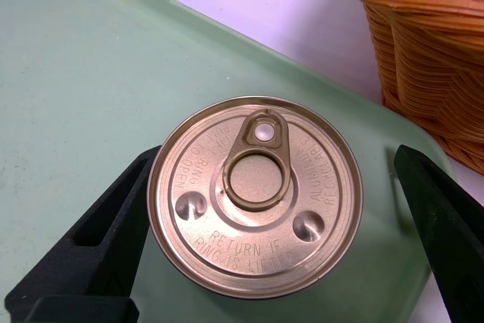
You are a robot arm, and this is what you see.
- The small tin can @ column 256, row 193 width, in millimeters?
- 66 millimeters
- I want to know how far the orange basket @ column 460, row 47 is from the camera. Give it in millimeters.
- 61 millimeters
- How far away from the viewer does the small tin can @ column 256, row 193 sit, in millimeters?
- 91 millimeters
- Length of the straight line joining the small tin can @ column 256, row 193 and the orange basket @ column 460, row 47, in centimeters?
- 6.1 centimeters
